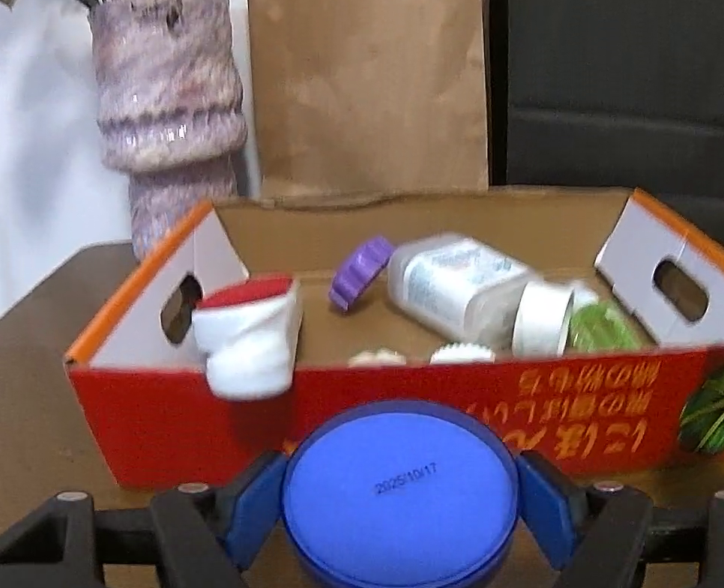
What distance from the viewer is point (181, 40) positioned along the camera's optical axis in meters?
0.386

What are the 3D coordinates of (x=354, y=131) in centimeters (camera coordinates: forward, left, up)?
(45.0, 0.8, 13.5)

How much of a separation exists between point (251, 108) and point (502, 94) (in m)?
0.231

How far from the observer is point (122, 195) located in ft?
1.848

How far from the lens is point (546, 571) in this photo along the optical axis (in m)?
0.182

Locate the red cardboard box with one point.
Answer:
(485,410)

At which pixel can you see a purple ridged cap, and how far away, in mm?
[359,277], 349 mm

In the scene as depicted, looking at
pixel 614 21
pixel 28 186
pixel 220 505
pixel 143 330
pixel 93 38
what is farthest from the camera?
pixel 28 186

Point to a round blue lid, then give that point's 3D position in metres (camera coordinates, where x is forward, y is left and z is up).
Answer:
[399,502], at (0.136, -0.009, -0.054)

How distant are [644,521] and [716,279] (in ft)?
0.803

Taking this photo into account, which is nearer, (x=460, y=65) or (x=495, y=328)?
(x=495, y=328)

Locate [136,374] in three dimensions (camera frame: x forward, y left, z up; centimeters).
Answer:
(19.9, 8.6, -3.0)

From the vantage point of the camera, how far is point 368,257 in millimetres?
353

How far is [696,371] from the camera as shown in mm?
194

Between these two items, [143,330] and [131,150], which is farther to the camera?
[131,150]

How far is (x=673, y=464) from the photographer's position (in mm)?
221

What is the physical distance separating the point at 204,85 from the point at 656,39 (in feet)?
1.164

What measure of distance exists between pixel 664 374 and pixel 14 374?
0.386 metres

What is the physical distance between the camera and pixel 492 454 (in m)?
0.145

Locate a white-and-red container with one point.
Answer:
(249, 334)

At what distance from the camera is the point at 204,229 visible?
0.375 meters
